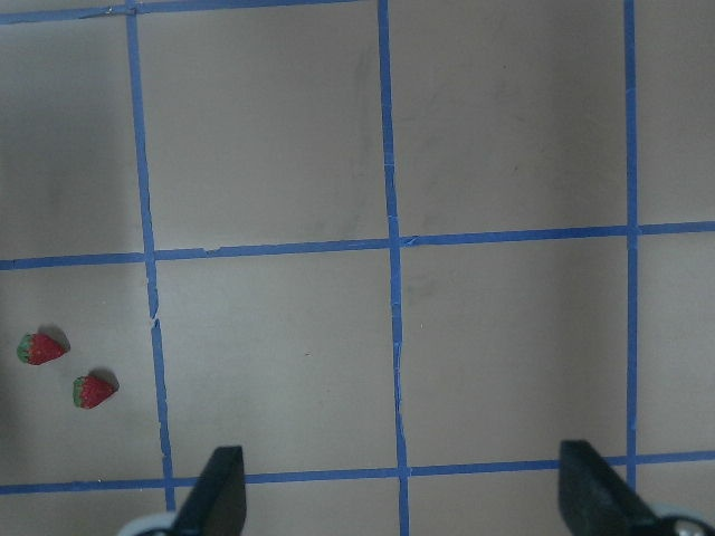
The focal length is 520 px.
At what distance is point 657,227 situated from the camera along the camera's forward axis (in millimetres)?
516

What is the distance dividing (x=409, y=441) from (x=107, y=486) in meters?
0.320

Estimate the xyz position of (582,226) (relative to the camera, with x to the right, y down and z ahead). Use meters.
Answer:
(0.223, -0.044, 0.517)

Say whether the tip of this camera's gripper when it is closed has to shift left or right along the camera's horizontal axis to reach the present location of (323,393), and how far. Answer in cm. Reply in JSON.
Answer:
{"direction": "left", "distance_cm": 4.9}

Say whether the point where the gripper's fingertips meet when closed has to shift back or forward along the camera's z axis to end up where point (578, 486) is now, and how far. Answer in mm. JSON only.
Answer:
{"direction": "back", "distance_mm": 28}

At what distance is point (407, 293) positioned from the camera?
524 millimetres

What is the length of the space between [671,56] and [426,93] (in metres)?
0.240

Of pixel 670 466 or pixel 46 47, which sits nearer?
pixel 46 47

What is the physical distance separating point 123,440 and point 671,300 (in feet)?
1.905

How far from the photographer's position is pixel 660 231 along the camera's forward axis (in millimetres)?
517

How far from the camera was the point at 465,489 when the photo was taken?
544mm

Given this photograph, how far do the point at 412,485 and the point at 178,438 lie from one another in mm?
249

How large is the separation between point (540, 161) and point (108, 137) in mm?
424

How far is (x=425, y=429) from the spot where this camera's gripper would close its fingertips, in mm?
396

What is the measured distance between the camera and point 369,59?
50.1 cm

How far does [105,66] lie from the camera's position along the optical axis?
501mm

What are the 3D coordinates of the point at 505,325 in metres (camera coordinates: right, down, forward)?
(0.149, 0.057, 0.527)

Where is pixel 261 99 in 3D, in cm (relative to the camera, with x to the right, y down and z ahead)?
(-9.4, -16.5, 50.5)

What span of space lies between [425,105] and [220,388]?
0.350m

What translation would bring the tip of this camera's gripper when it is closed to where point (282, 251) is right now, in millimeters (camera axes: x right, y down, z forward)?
(-89, -76, 359)

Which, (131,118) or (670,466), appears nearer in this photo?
(131,118)

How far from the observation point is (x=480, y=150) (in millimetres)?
510

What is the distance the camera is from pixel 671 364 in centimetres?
53.0

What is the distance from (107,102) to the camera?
1.656 ft
